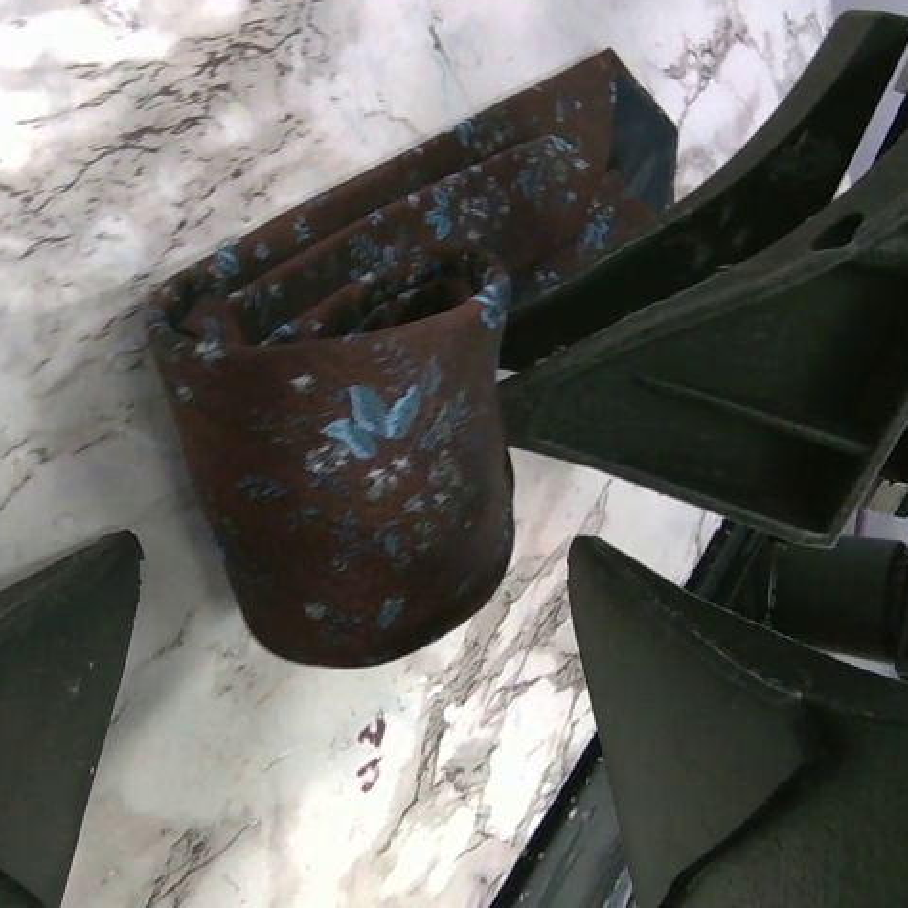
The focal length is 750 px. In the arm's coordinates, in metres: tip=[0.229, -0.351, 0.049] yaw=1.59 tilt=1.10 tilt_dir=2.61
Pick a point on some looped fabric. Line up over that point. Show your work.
Looped fabric: at (326, 351)
Spot straight below the gripper: (351, 552)
Gap right in the image ≈ -0.025 m
Gap up in the image ≈ 0.035 m
Image right, in the arm's axes = (cos(yaw), sin(yaw)) = (cos(1.59), sin(1.59)) = (-0.019, 1.000)
Image up, in the arm's axes = (-sin(yaw), cos(yaw)) = (-1.000, -0.019)
Move = gap right * image right + gap up * image up = -0.025 * (-0.019, 1.000) + 0.035 * (-1.000, -0.019) = (-0.035, -0.026) m
Target = tip + move = (0.229, -0.351) + (-0.035, -0.026) = (0.194, -0.377) m
Distance to move = sqrt((-0.035)^2 + (-0.026)^2) = 0.044 m
Already lined up (within 0.02 m)? 0.044 >= 0.02, so no
